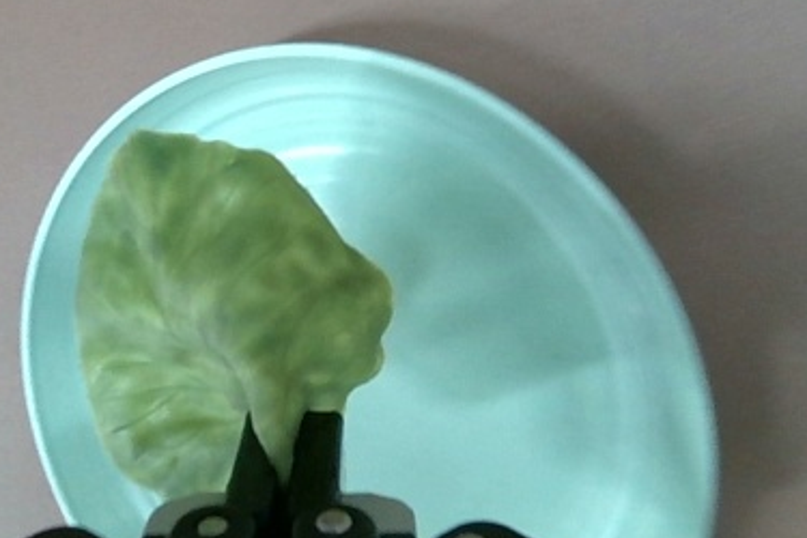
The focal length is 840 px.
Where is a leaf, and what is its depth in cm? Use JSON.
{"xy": [222, 319], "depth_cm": 14.3}
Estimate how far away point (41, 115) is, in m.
0.279
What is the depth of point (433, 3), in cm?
22.2
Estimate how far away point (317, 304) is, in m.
0.146
